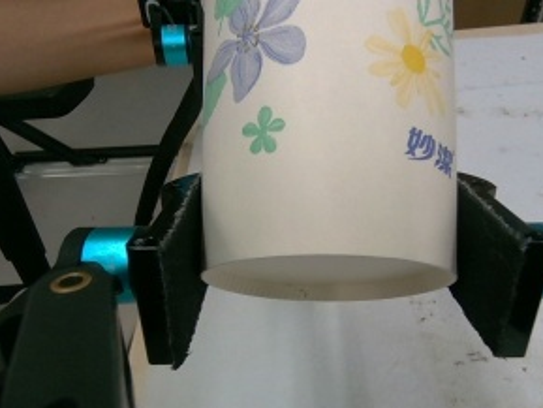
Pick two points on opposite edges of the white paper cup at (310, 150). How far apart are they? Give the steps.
Physical size ~ 4.7 cm
Edge pixels: (203, 150), (453, 150)
Apparent size = 453 - 203 = 250 px
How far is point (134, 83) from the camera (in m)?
2.096
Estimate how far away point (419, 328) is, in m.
0.212
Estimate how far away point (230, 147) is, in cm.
7.3
